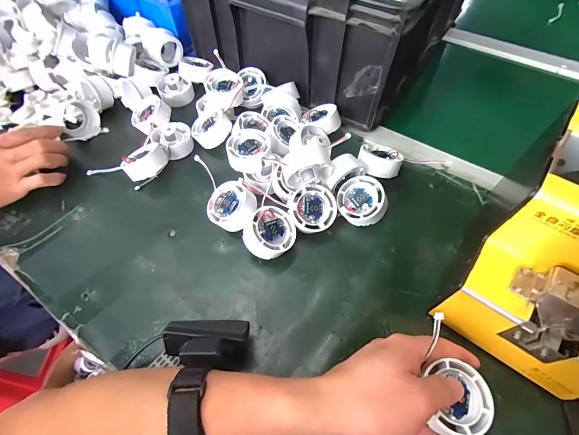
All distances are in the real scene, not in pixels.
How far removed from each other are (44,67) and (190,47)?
9.09 inches

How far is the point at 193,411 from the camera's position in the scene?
207 millimetres

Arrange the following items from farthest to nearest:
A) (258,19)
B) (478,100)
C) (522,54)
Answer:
(478,100) → (522,54) → (258,19)

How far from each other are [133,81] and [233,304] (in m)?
0.38

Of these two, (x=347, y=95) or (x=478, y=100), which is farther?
(x=478, y=100)

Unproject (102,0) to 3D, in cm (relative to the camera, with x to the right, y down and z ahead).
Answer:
(-32.5, -37.8, 53.0)

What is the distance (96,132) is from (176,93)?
13.5 centimetres

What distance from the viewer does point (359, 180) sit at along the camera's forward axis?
366 millimetres

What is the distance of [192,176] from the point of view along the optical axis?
1.362 ft

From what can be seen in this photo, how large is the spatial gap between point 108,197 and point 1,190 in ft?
0.40

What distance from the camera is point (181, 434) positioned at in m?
0.20

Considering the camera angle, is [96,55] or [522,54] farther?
[522,54]

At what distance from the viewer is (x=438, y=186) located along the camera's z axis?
401 millimetres

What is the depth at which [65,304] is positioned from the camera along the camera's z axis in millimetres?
318

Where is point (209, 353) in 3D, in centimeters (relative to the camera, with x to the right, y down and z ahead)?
(-6.3, 10.7, 24.1)

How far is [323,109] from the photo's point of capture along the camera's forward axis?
0.44m

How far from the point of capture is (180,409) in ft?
0.68

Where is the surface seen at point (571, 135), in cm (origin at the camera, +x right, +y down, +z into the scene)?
(22.4, -6.5, 25.2)

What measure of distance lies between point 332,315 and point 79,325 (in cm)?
25.4

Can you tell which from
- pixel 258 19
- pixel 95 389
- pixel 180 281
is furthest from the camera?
pixel 258 19

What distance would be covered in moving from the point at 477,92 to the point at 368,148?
872 mm

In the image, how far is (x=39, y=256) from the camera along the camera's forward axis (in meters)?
0.36

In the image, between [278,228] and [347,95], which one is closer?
[278,228]
